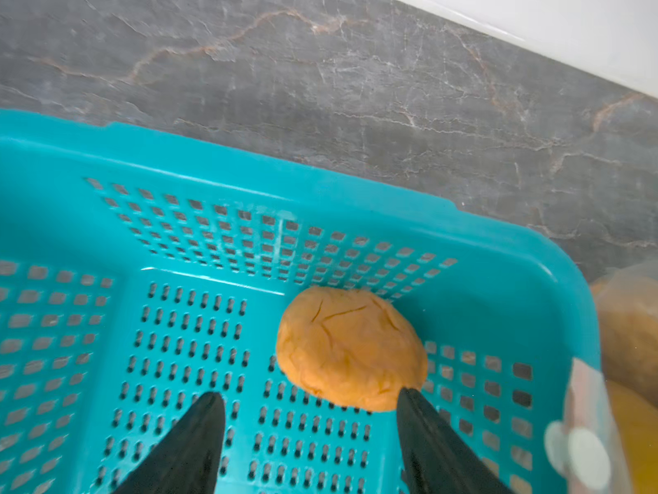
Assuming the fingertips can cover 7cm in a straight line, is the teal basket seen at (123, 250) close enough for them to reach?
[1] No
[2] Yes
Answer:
1
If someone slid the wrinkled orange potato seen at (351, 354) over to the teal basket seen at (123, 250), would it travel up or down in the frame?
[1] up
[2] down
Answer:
1
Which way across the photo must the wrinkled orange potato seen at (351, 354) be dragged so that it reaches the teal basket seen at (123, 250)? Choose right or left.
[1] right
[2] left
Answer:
2
